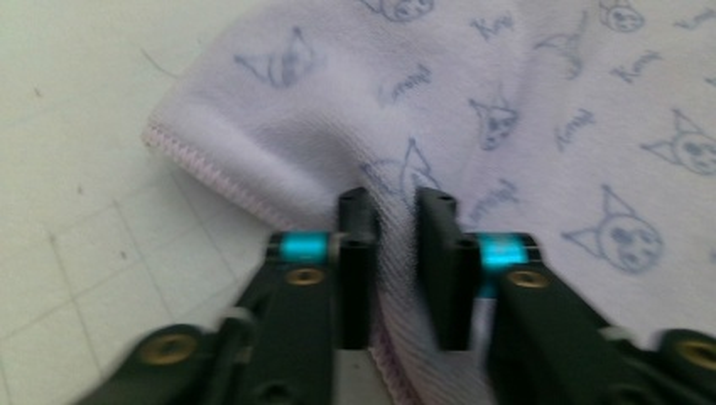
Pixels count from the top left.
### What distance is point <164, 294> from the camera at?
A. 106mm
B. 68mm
A

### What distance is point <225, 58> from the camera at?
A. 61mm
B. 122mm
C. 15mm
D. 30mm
B

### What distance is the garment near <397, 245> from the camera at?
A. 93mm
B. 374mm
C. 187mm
A

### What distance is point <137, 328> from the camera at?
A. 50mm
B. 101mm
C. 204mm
B

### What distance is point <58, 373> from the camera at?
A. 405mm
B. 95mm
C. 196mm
B

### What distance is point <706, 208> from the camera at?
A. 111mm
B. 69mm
A

